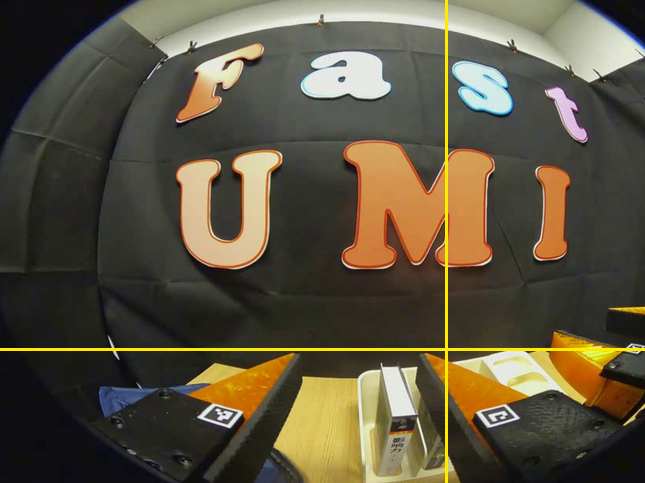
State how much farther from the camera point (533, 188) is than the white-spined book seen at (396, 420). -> approximately 293 millimeters
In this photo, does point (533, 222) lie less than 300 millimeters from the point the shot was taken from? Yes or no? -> no
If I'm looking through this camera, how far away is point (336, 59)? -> approximately 553 millimeters
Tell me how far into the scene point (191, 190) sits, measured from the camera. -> approximately 613 millimeters
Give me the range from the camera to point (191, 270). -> approximately 641 millimeters
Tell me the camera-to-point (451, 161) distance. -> approximately 531 millimeters
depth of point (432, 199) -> approximately 542 millimeters
